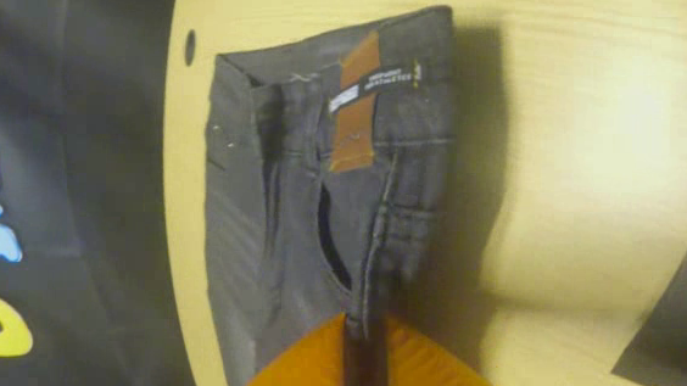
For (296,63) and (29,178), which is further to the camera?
(29,178)

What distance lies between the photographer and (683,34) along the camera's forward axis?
0.090m

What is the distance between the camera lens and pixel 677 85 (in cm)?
9.8

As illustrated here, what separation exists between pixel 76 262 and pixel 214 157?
0.664 metres

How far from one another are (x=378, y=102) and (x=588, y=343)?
0.515 feet

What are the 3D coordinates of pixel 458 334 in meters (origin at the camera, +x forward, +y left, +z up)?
(0.199, -0.063, -0.091)

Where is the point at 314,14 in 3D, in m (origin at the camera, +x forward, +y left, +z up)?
(0.262, 0.023, 0.150)

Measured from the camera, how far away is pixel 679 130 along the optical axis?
0.333ft

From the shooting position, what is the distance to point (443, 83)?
0.450 ft

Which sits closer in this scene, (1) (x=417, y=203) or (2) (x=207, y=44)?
(1) (x=417, y=203)

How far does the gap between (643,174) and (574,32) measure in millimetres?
72

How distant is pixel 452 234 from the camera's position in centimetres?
19.4

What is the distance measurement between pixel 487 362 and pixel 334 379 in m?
0.120

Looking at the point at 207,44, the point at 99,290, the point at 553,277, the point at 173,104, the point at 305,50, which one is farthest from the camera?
the point at 99,290

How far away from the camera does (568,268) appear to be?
0.478ft

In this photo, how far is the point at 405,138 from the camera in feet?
0.490

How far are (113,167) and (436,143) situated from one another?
31.11 inches

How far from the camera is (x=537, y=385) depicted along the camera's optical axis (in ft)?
0.530

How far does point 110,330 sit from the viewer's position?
88.2cm

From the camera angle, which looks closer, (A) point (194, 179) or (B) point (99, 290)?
(A) point (194, 179)

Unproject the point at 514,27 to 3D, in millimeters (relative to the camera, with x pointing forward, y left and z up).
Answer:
(148, -77, 83)

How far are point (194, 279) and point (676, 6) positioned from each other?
0.703 m

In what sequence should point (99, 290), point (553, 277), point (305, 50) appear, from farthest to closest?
point (99, 290)
point (305, 50)
point (553, 277)
